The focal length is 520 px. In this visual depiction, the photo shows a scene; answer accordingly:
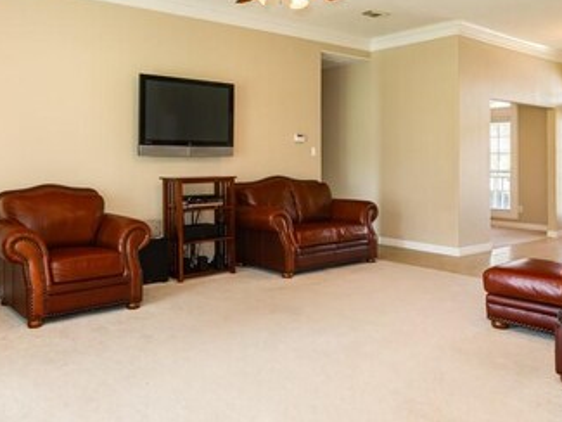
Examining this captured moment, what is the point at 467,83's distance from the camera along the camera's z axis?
6801mm

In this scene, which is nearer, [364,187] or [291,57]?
[291,57]

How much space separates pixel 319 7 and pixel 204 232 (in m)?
2.81

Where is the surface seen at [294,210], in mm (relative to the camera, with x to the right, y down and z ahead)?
(129, -27, 5968)

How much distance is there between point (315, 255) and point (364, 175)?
2.61 m

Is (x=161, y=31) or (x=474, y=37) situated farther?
(x=474, y=37)

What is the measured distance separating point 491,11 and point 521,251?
3.16 meters

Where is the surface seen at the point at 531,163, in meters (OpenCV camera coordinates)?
(4.20, -0.86, 9.52)

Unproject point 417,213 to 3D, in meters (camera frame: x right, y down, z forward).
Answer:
(1.76, 0.00, 7.23)

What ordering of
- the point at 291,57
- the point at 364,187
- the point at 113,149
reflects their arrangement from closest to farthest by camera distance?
the point at 113,149 → the point at 291,57 → the point at 364,187

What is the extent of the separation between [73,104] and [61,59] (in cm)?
42

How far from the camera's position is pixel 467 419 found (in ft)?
8.70

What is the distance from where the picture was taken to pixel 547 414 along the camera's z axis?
276cm

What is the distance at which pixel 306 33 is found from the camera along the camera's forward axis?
6589 millimetres

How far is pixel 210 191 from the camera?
589 centimetres

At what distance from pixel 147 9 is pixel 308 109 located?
8.37ft

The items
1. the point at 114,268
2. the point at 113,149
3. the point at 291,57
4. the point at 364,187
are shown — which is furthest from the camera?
the point at 364,187

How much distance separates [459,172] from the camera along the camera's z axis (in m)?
6.80

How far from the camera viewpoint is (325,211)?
20.7 feet

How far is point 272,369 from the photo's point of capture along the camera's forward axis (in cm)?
310

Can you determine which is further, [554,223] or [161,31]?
[554,223]

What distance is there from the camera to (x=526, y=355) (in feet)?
11.5

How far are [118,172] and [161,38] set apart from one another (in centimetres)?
147
